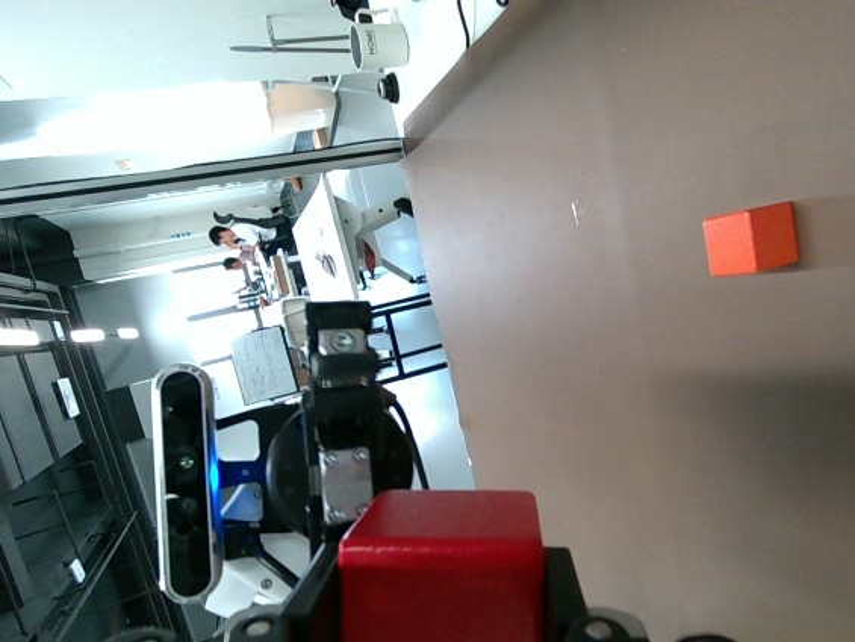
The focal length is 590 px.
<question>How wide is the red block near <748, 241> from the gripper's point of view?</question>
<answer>About 4.8 cm.</answer>
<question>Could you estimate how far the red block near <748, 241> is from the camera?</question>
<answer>Maybe 46.3 cm.</answer>
